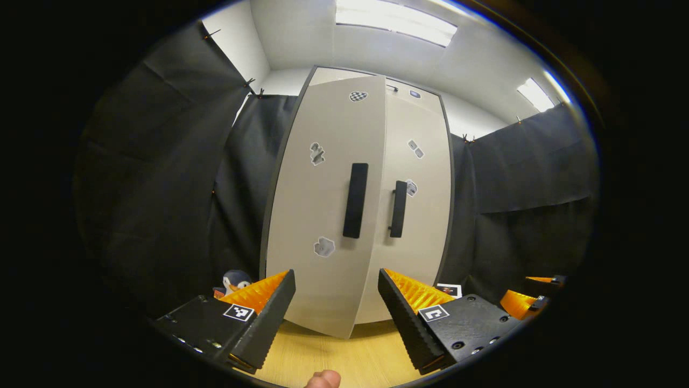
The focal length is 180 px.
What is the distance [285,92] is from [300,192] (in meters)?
1.922

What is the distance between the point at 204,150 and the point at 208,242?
2.031ft

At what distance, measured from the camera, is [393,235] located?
39.9 centimetres

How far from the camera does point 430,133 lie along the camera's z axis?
18.65 inches

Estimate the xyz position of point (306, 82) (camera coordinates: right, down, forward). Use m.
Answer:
(-0.135, -0.467, 0.488)

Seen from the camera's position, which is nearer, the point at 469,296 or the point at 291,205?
the point at 469,296

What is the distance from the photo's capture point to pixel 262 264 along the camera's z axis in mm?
405

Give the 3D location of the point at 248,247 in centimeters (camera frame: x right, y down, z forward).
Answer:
(-58.1, 36.2, 89.9)

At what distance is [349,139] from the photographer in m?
0.378

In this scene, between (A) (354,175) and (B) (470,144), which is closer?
(A) (354,175)

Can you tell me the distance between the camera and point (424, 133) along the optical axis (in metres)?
0.467

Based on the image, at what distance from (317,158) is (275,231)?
0.231m

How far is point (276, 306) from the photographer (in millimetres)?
89

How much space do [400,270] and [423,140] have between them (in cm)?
43.7

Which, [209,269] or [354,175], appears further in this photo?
[209,269]

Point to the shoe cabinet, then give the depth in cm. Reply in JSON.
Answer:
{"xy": [358, 200], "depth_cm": 33.7}

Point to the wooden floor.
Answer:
[344,358]

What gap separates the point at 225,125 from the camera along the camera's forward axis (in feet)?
2.672

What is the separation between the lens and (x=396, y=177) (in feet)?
1.401
